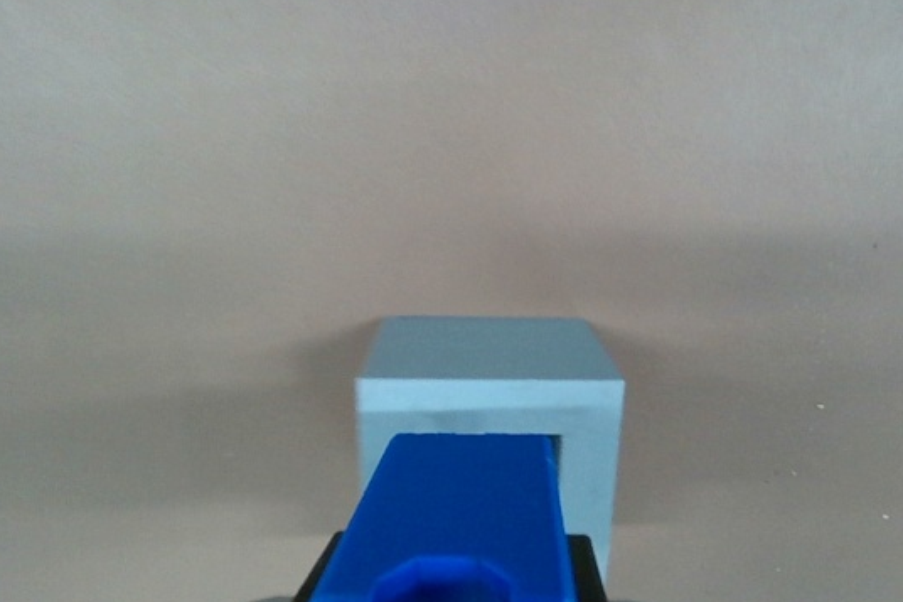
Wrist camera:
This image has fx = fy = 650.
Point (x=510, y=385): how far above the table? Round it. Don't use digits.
three inches

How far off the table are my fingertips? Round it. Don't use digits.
six inches

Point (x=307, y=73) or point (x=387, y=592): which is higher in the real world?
point (x=387, y=592)

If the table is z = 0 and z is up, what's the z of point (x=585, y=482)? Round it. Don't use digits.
three inches

